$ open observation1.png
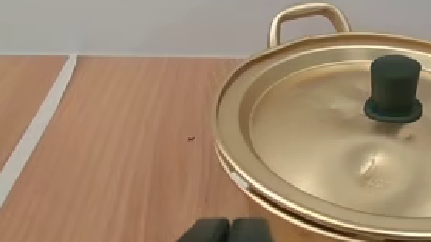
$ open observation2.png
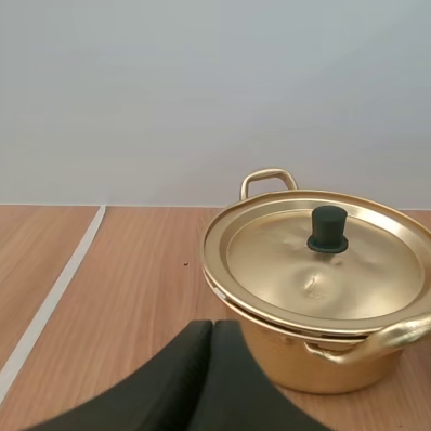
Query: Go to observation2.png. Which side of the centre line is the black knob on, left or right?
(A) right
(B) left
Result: (A)
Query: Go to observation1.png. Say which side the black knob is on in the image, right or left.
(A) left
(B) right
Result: (B)
